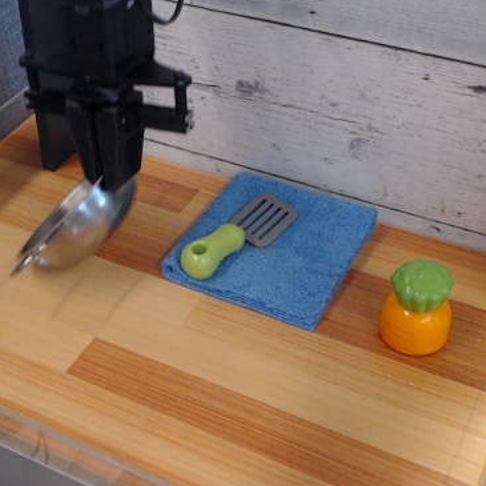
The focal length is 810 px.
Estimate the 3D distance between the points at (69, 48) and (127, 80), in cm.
3.4
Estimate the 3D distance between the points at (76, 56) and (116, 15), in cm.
3.1
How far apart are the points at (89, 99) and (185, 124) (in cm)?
6.0
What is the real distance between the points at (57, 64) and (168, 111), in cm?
6.7
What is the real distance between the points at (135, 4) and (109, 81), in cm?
4.2
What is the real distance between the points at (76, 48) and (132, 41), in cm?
3.0
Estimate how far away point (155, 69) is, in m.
0.426
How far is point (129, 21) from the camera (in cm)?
41.7
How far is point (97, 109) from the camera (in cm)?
44.0
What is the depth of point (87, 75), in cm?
42.3
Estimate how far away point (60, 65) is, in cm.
43.5
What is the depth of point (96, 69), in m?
0.418
